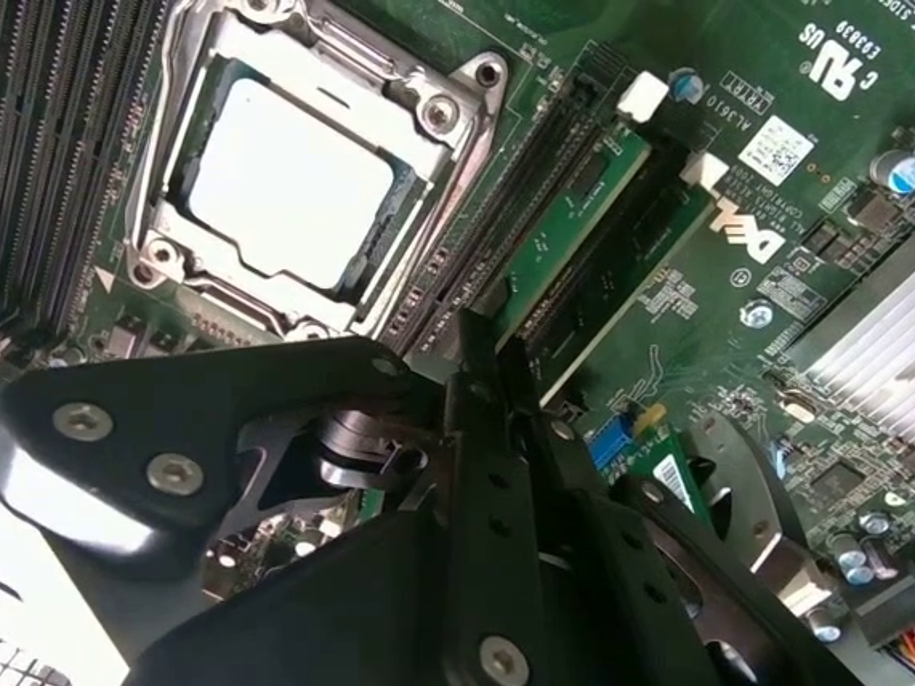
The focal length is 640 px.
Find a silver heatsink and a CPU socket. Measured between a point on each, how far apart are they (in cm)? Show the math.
Silver heatsink: at (875, 353), depth ~ 15.8 cm
CPU socket: at (313, 156), depth ~ 15.2 cm
Difference across the image ~ 14.8 cm
Depth difference = 15.8 - 15.2 = 0.6 cm
Total distance = sqrt(difference across the image**2 + depth difference**2) = sqrt(14.8**2 + 0.6**2) = 14.8 cm
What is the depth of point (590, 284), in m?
0.160
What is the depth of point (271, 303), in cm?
17.7
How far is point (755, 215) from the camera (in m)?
0.156
